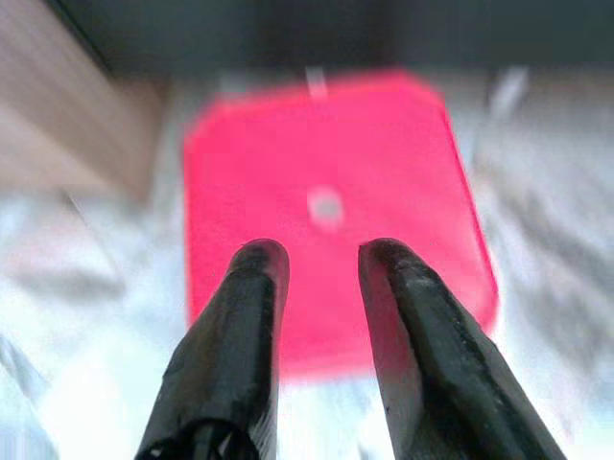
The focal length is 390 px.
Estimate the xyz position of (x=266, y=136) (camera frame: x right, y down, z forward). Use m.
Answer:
(-0.043, -0.088, 0.386)

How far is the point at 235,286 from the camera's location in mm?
70

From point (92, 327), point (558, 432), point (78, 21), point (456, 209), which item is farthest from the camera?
point (92, 327)

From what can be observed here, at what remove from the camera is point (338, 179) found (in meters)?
0.366

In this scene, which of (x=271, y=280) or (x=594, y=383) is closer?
(x=271, y=280)

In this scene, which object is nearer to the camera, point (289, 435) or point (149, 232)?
point (289, 435)

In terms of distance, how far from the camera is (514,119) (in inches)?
34.55

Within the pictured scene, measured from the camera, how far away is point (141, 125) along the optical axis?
30.99 inches

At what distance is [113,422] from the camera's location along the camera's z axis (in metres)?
0.712

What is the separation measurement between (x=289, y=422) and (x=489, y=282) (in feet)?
1.661

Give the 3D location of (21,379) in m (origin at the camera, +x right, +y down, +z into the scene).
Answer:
(-0.560, 0.301, 0.749)

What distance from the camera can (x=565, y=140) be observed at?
2.816 ft

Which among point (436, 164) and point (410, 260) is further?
point (436, 164)

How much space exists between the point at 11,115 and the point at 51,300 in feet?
1.448

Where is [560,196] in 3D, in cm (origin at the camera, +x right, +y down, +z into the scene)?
(52.7, -5.9, 81.6)

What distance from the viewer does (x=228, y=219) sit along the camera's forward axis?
361mm

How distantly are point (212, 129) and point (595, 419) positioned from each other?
778mm

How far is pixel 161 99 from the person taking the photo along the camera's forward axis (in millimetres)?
848

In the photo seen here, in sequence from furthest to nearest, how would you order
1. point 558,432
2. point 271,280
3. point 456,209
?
point 558,432 > point 456,209 > point 271,280

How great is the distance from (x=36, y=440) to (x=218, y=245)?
2.188 feet

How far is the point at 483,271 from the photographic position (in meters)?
0.331

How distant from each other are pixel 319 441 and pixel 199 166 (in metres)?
0.539

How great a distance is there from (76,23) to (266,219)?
1.575 ft
